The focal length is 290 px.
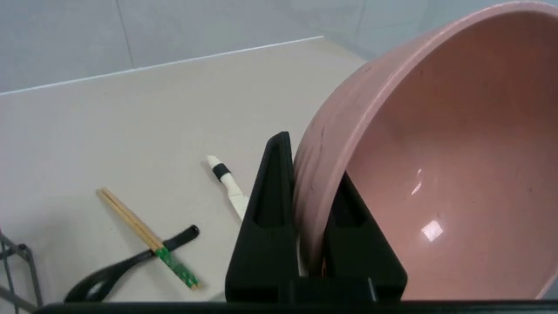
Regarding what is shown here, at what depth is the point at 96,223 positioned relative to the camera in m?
0.387

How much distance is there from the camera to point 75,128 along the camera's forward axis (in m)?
0.504

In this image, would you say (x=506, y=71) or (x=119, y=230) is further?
(x=119, y=230)

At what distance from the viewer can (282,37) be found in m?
0.833

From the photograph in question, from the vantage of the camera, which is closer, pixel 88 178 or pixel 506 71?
pixel 506 71

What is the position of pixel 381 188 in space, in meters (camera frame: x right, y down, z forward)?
(0.054, 0.015, 0.150)

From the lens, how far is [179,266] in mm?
339

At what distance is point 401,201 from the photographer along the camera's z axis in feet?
0.509

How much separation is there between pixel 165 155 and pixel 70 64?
1.001 feet

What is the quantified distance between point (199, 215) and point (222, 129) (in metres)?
0.198

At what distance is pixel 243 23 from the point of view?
73.3cm

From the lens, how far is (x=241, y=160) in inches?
19.48

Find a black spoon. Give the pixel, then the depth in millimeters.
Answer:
[122,270], 334 millimeters

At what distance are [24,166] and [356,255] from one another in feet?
1.811

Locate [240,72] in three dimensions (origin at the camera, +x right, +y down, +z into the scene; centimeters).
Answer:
(-9.3, -21.5, 69.6)

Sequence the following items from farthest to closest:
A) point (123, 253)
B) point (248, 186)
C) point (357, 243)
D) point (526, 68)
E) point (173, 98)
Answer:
point (173, 98)
point (248, 186)
point (123, 253)
point (526, 68)
point (357, 243)

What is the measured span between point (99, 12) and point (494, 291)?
704mm

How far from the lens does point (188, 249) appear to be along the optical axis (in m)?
0.379
